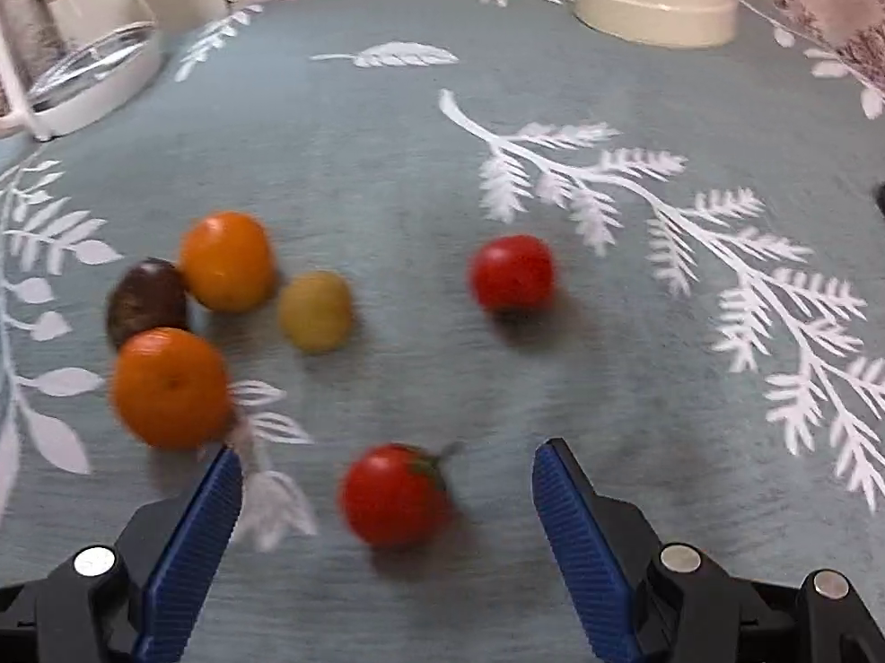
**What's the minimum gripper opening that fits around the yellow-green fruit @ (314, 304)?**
2.5 cm

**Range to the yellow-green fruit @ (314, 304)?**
18.0 cm

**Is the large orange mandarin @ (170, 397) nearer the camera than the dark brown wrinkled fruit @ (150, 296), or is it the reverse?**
the large orange mandarin

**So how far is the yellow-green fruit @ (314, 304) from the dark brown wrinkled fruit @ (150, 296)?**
6.4 cm

